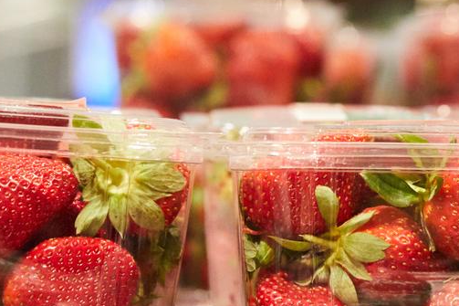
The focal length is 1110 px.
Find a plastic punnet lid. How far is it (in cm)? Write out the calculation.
Position in the image: (228, 10)
Edges: (108, 8), (341, 12)
Span in the image = √((341 - 108)² + (12 - 8)²) = 233 px
Actual span ≈ 13.8 cm
Distance = focal length × actual span / span in the image = 1110 × 13.8 / 233 = 65.7 cm
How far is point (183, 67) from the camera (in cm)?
59.8
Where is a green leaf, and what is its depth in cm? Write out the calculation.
Position in the image: (391, 189)
Edges: (361, 173), (417, 203)
Span in the image = √((417 - 361)² + (203 - 173)²) = 64 px
Actual span ≈ 2.0 cm
Distance = focal length × actual span / span in the image = 1110 × 2.0 / 64 = 34.7 cm
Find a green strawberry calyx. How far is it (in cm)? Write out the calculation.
Position in the image: (120, 187)
Edges: (71, 159), (164, 216)
Span in the image = √((164 - 71)² + (216 - 159)²) = 109 px
Actual span ≈ 3.6 cm
Distance = focal length × actual span / span in the image = 1110 × 3.6 / 109 = 36.7 cm
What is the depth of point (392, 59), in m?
0.756
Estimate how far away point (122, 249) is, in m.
0.360
